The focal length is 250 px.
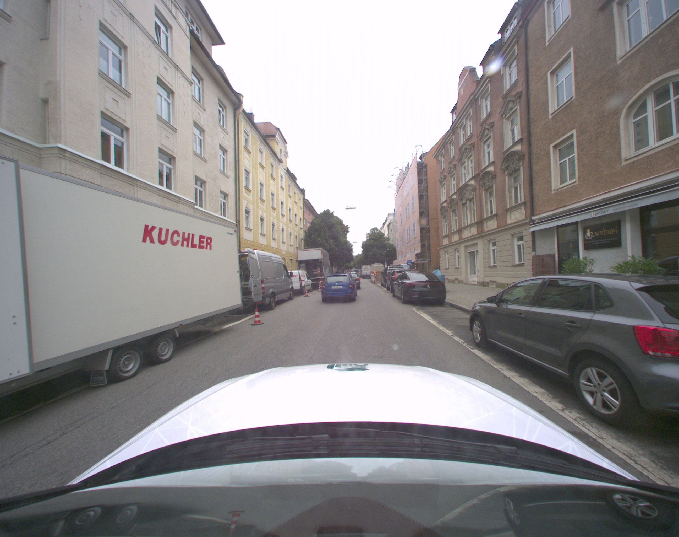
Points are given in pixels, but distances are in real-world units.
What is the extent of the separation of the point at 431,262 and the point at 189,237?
29656 mm

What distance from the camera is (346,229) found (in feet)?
239

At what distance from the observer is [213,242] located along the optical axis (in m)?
6.33

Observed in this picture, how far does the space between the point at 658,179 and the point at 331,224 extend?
124 feet

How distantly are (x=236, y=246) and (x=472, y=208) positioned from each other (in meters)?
18.6

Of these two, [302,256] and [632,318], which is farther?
[302,256]

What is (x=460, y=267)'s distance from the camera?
887 inches

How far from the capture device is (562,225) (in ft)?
37.8

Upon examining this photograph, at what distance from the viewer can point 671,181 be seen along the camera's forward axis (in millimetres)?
7253

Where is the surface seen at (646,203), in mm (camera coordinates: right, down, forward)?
(9102, -1897, 7640)

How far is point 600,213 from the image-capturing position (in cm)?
908

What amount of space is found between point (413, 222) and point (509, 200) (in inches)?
777

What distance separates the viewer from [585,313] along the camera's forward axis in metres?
2.83

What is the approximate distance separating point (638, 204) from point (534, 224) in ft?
16.3

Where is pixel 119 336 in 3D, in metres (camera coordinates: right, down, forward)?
(-3.35, 1.01, 3.78)

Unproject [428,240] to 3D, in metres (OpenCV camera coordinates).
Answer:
(10.76, -3.31, 32.41)

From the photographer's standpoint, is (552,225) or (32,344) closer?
(32,344)

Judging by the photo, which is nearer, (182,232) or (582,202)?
(182,232)

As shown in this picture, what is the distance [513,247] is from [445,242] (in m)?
11.4

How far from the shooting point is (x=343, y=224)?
7298cm

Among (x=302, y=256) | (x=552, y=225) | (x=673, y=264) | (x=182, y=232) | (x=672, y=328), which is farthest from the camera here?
(x=302, y=256)

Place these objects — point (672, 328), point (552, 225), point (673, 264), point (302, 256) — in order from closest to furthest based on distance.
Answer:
1. point (672, 328)
2. point (673, 264)
3. point (552, 225)
4. point (302, 256)

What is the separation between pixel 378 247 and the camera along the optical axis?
2280 inches
